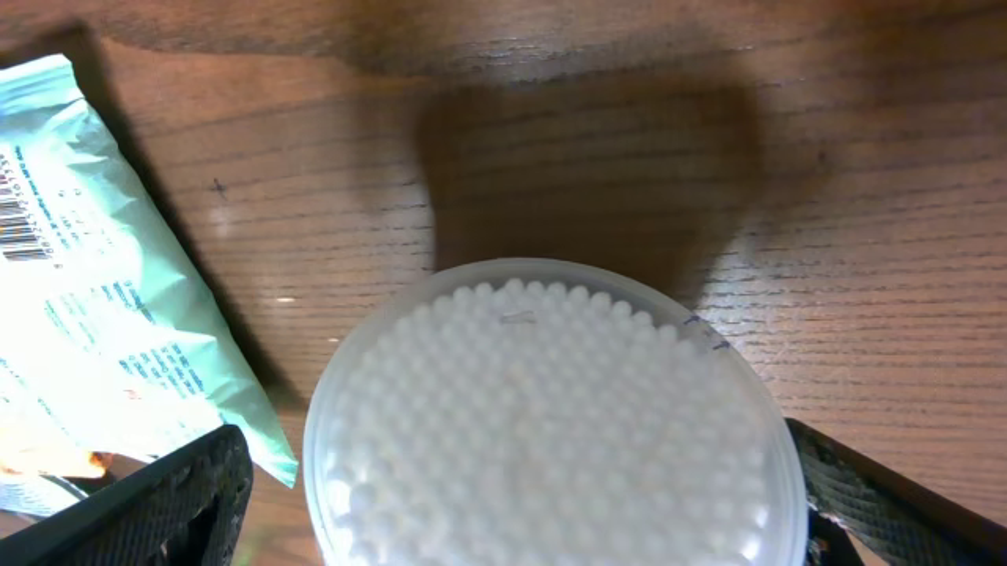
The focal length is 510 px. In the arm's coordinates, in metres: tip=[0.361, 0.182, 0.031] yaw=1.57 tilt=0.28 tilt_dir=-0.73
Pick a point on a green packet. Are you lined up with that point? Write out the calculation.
Green packet: pixel (128, 378)
Going straight down, the gripper lands at: (532, 317)
Offset right in the picture ≈ -0.109 m
Offset up in the picture ≈ -0.020 m
Picture right, in the arm's axes = (cos(yaw), sin(yaw)) = (cos(1.57), sin(1.57)) = (0.001, 1.000)
Picture up, in the arm's axes = (-sin(yaw), cos(yaw)) = (-1.000, 0.001)
Move = offset right × picture right + offset up × picture up = -0.109 × (0.001, 1.000) + (-0.020) × (-1.000, 0.001) = (0.020, -0.109) m
Target = tip + move = (0.361, 0.182) + (0.020, -0.109) = (0.381, 0.073) m
Length of the move = √(0.020² + (-0.109)²) = 0.111 m
Lined up (within 0.02 m)? 0.111 ≥ 0.02, so no
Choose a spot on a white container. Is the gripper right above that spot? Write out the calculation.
White container: pixel (540, 433)
Going straight down, the gripper lands at: (532, 317)
Offset right in the picture ≈ 0.007 m
Offset up in the picture ≈ 0.015 m, after correcting for the viewing angle (in raw pixels, the point is below the landing spot)
Picture right, in the arm's axes = (cos(yaw), sin(yaw)) = (cos(1.57), sin(1.57)) = (0.001, 1.000)
Picture up, in the arm's axes = (-sin(yaw), cos(yaw)) = (-1.000, 0.001)
Move = offset right × picture right + offset up × picture up = 0.007 × (0.001, 1.000) + 0.015 × (-1.000, 0.001) = (-0.015, 0.007) m
Target = tip + move = (0.361, 0.182) + (-0.015, 0.007) = (0.346, 0.189) m
Length of the move = √((-0.015)² + 0.007²) = 0.017 m
Lined up (within 0.02 m)? 0.017 < 0.02, so yes
